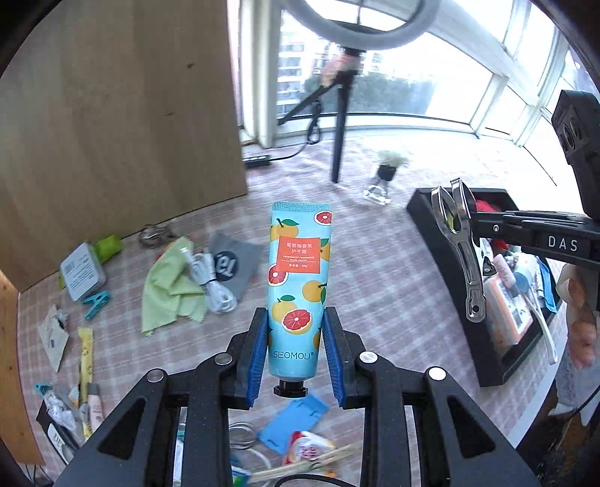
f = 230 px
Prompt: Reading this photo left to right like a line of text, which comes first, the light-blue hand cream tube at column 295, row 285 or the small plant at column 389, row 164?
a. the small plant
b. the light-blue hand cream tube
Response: b

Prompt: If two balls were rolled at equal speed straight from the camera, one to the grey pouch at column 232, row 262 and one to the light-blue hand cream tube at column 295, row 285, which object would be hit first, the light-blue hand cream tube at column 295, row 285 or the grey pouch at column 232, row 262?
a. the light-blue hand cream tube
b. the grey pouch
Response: a

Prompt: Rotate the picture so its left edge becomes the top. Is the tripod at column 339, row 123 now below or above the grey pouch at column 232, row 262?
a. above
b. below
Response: b

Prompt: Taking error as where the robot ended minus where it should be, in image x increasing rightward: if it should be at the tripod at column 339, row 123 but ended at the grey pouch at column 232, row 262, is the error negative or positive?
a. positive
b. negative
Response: b

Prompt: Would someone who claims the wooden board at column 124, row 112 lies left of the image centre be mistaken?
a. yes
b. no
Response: b

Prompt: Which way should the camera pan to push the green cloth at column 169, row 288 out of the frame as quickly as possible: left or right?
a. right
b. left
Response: a

